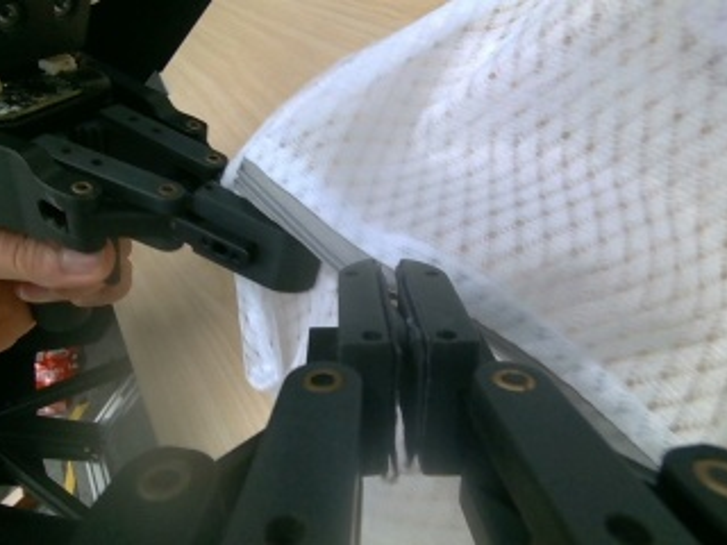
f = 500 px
What distance separates the grey zipper tape @ (298, 216) from point (673, 278) in millimeters? No need to be exact. Answer in JSON.
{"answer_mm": 95}

Depth estimate for the grey zipper tape @ (298, 216), please. I need it in millimeters. No need to be exact. Answer in JSON.
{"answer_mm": 122}

Tell me the distance from the viewpoint to point (26, 323). I need it in millimeters. No need to be exact. Answer in JSON.
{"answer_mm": 187}

